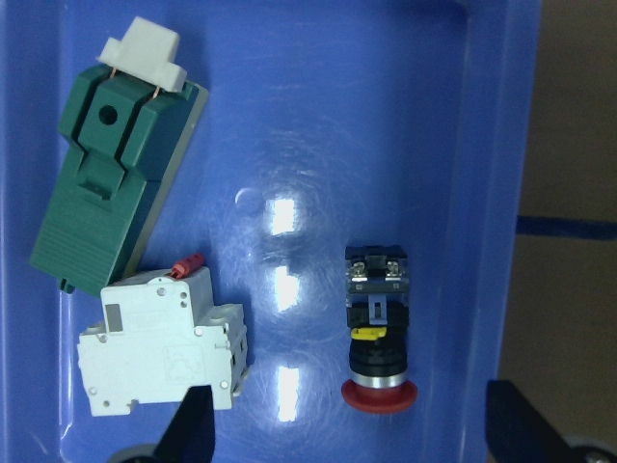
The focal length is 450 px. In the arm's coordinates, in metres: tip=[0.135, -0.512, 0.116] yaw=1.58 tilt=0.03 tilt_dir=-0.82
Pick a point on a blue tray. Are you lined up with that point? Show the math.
Blue tray: pixel (364, 122)
Spot straight below the gripper: (337, 314)
Gap right in the picture: about 0.016 m
Gap up in the picture: about 0.105 m
Picture right, in the arm's axes = (cos(yaw), sin(yaw)) = (cos(1.58), sin(1.58)) = (-0.009, 1.000)
Picture up, in the arm's axes = (-sin(yaw), cos(yaw)) = (-1.000, -0.009)
Move = gap right * picture right + gap up * picture up = 0.016 * (-0.009, 1.000) + 0.105 * (-1.000, -0.009) = (-0.105, 0.015) m
New position = tip + move = (0.135, -0.512) + (-0.105, 0.015) = (0.030, -0.497) m
Length of the move = sqrt((-0.105)^2 + 0.015^2) = 0.106 m
Lined up (within 0.02 m)? 0.106 >= 0.02, so no
